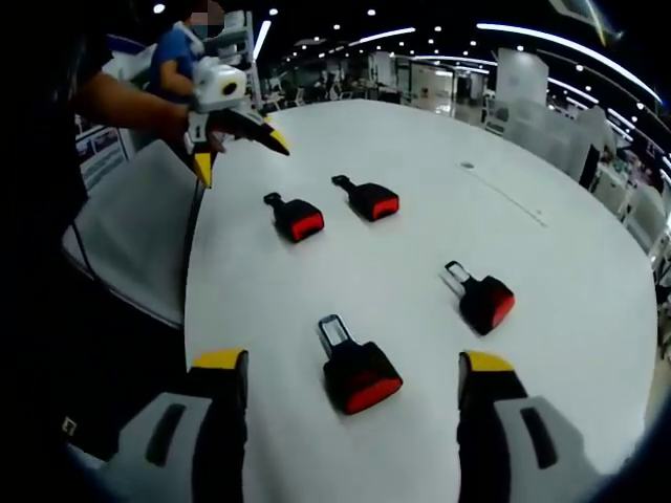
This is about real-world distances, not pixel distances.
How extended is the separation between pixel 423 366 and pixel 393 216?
0.690 feet

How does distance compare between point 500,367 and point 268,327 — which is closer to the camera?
point 500,367

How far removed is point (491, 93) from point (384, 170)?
534.3 cm

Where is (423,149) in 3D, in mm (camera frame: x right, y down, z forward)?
(215, -292, 523)

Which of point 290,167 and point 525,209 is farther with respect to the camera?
point 290,167

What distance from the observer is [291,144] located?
609mm

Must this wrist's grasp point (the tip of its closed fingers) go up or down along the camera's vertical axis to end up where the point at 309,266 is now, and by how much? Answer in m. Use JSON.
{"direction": "up", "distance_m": 0.051}

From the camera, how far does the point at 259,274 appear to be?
25.2 centimetres

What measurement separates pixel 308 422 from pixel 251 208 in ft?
1.105

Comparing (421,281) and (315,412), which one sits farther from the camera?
(421,281)

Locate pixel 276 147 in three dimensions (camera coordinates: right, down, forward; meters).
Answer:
(-0.101, -0.166, 0.295)

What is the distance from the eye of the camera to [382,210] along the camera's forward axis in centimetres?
29.2

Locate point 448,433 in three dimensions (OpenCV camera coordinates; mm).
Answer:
(85, 142, 122)

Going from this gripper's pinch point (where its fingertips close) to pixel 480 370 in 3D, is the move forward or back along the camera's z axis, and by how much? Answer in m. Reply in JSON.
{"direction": "back", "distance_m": 0.047}

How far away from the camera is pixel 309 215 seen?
10.72 inches

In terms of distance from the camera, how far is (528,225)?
28.7cm

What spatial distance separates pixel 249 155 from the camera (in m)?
0.582

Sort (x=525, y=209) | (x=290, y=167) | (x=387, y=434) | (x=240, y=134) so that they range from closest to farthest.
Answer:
(x=387, y=434), (x=240, y=134), (x=525, y=209), (x=290, y=167)

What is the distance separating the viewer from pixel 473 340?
177 mm

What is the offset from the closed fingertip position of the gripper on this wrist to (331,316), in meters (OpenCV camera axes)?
(-0.015, -0.005, 0.080)

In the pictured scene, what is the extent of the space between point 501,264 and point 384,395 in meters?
0.220

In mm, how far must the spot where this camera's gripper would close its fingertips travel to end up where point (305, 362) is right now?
71

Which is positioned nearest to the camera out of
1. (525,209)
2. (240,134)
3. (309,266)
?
(309,266)

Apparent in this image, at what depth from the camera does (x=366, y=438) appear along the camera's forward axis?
129 mm

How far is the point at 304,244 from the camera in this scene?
28.1cm

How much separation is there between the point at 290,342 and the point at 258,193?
0.309 m

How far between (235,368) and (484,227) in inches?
13.58
